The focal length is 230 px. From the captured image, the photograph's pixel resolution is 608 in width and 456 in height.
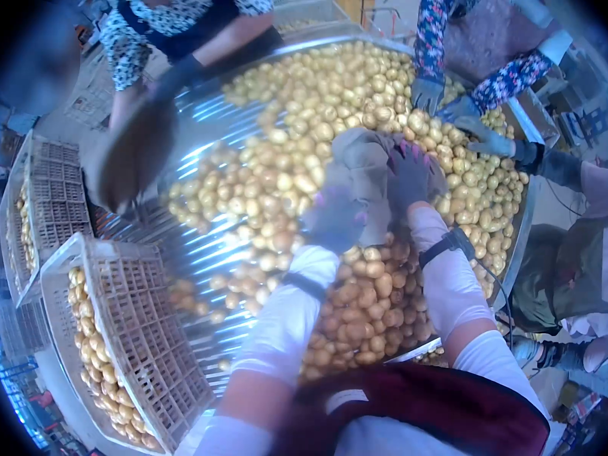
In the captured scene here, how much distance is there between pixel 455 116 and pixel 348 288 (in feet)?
1.774

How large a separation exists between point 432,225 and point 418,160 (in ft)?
0.548

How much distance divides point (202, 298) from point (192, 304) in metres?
0.041

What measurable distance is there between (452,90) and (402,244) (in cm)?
58.9

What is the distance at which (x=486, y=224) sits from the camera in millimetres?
475

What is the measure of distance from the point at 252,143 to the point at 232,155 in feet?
0.198

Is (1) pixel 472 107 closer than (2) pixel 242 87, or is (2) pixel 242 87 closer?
(1) pixel 472 107

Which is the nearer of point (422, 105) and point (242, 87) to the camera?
point (422, 105)

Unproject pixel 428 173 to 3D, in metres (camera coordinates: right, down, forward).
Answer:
(0.279, -0.124, 0.464)

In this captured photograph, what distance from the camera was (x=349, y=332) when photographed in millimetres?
445

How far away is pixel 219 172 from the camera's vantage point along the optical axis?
56.2 centimetres

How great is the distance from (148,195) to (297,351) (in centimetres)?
58.2

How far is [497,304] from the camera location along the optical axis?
0.435m

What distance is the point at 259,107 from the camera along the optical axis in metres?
0.595

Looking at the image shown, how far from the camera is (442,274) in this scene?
1.033 feet

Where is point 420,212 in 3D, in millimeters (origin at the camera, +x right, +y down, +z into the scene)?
(210, -28, 383)

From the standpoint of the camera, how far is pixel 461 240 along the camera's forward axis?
356mm

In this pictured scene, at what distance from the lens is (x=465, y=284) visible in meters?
0.294

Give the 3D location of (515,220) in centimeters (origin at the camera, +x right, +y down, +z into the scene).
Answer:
(64.9, -3.0, 49.9)

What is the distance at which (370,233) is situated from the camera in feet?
1.577
